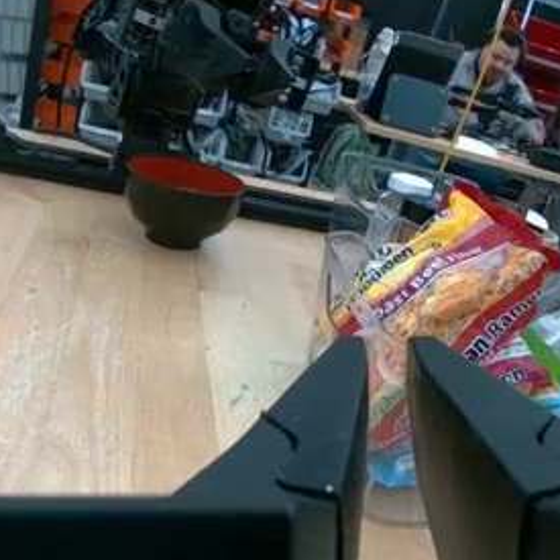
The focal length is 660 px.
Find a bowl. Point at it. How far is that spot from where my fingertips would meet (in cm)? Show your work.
Where the fingertips would meet: at (385, 359), depth ≈ 10.9 cm
Bowl: at (184, 194), depth ≈ 58.3 cm
Ahead = object depth - fingertip depth = 58.3 - 10.9 = 47.4 cm
Right of the fingertips ≈ -13.3 cm
Down from the fingertips ≈ -6.6 cm
Total distance = √(ahead² + right² + down²) = √(47.4² + (-13.3)² + (-6.6)²) = 49.7 cm
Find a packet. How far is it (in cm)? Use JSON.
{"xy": [451, 286], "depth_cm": 34.6}
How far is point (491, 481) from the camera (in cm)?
6.8
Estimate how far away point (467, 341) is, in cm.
34.4
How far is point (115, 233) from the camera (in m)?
0.63
